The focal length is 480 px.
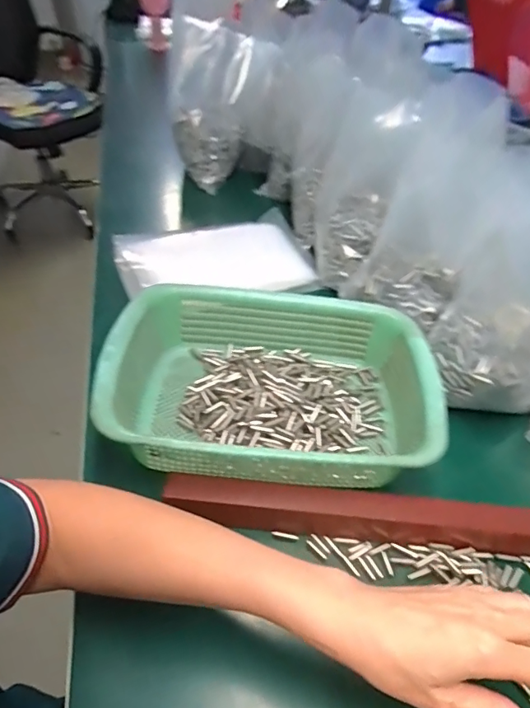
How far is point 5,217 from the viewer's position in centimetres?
200.5

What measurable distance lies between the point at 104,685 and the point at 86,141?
200.0 cm

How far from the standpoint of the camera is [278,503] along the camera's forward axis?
1.229 ft

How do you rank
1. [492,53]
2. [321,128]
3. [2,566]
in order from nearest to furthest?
[2,566]
[321,128]
[492,53]

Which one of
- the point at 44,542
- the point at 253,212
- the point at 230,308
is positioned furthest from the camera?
the point at 253,212

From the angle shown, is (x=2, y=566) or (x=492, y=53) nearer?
(x=2, y=566)

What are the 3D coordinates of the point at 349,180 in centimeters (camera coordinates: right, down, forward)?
(10.6, -20.8, 62.8)

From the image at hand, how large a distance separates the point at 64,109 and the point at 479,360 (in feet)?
6.326

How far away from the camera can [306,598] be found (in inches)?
9.61

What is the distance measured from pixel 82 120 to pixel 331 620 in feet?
6.758

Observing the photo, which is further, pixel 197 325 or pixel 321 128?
pixel 321 128

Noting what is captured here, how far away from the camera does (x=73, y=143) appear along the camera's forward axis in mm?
1956

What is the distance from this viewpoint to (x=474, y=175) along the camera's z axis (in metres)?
0.530

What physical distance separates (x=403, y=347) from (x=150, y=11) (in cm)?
127.1

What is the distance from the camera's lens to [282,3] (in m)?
1.232

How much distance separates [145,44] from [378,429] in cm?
137.6

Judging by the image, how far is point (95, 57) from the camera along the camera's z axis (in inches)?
73.86

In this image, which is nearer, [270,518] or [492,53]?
[270,518]

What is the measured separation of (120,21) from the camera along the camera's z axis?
1.629 m

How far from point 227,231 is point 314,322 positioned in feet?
0.844

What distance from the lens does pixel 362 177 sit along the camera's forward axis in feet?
2.045

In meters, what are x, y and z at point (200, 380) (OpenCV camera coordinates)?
(-0.066, 0.031, 0.500)

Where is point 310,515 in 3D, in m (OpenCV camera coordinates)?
(0.038, 0.135, 0.376)
